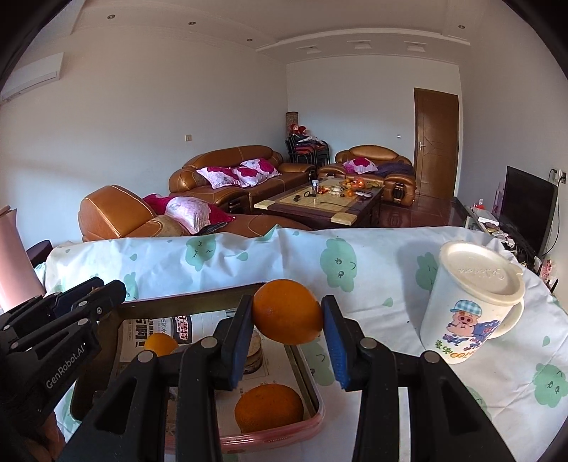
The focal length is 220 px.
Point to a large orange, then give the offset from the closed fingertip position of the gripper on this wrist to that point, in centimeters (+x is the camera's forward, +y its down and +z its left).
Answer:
[288, 312], offset (-2.9, -0.4, 0.0)

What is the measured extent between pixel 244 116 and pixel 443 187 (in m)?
3.83

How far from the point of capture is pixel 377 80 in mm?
2969

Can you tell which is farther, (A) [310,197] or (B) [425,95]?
(B) [425,95]

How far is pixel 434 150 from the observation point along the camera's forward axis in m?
3.07

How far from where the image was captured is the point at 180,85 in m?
2.00

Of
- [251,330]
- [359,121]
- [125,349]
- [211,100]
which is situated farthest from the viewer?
[359,121]

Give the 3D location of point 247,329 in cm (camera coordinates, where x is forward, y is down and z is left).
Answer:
(9.6, 4.0, 1.8)

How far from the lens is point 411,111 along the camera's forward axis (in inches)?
116.60

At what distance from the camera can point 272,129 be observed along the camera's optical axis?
379.5cm

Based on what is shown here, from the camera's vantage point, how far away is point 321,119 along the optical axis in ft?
12.55

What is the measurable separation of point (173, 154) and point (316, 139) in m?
2.69

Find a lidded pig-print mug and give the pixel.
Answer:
[472, 306]

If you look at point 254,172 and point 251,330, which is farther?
point 254,172

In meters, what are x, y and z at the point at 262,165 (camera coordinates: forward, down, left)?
(2.931, -1.127, 0.344)

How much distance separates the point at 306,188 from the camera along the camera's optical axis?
2.04 m

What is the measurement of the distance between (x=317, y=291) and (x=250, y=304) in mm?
147

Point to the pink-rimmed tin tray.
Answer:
[277, 435]

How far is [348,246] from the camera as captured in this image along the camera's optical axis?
0.833 ft

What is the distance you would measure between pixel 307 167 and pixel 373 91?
2.10 m
